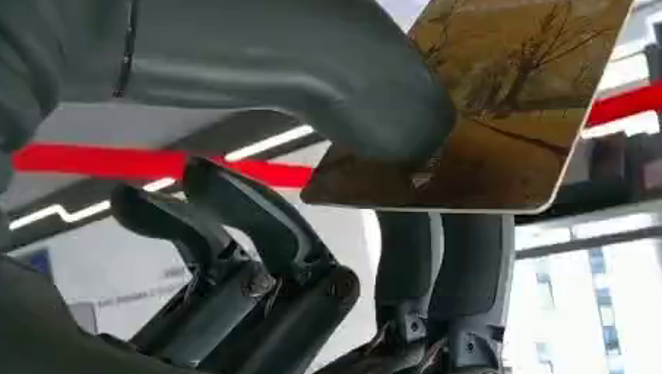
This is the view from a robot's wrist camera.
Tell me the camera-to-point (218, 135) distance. 401 cm
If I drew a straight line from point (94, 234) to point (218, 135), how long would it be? 154 cm
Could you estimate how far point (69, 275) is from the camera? 514 cm
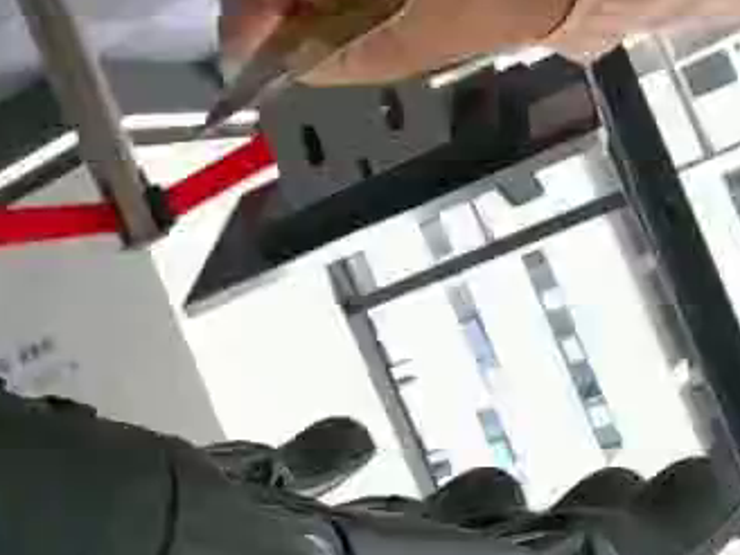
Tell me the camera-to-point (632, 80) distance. 361 cm
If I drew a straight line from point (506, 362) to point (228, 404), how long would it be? 134 cm
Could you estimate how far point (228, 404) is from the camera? 341 cm
